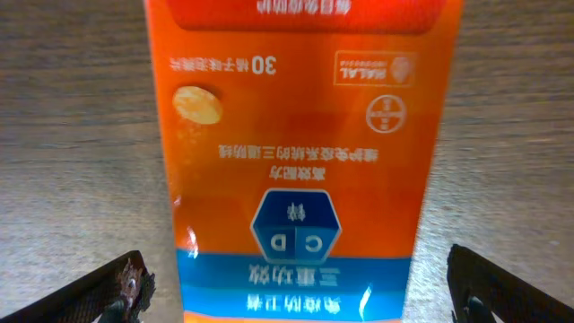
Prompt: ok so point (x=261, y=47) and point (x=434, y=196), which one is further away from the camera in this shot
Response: point (x=434, y=196)

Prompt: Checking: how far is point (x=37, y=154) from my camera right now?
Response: 116 millimeters

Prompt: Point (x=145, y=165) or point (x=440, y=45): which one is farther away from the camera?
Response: point (x=145, y=165)

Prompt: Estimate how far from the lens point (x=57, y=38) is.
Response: 103 millimeters

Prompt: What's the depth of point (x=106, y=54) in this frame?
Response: 104 millimeters

